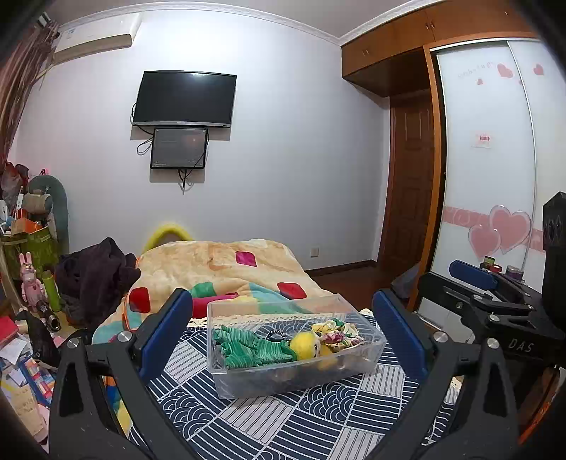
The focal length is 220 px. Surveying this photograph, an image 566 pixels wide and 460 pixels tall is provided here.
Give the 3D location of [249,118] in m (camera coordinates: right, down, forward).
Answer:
(-0.258, -0.842, 1.502)

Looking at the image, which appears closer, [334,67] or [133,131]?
[133,131]

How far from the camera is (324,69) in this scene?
5.422 feet

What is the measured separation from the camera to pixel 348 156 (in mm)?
1970

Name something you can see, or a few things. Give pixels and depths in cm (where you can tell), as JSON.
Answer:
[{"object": "clear plastic bin", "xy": [301, 375]}, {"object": "orange patterned blanket", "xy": [219, 265], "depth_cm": 77.3}, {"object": "navy patterned cloth", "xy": [283, 418]}, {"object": "wardrobe", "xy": [495, 159]}, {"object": "green striped cloth", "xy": [255, 349]}, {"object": "floral scrunchie", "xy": [340, 331], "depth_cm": 29.3}]

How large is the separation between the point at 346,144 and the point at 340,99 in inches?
18.52

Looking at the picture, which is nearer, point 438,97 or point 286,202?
point 438,97

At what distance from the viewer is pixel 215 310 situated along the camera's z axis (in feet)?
1.259

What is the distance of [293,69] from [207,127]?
3.111ft

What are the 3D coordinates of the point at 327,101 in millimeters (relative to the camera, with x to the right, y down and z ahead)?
(402, -1182, 1739)

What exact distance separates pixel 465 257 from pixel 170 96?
216.8 cm

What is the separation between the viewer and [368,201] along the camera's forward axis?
2.210m

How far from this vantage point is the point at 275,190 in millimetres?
1730

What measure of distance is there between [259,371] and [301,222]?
1717mm

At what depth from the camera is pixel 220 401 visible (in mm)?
214

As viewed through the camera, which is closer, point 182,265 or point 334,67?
point 182,265

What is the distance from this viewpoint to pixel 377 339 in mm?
282

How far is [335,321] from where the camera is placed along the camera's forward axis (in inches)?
12.67
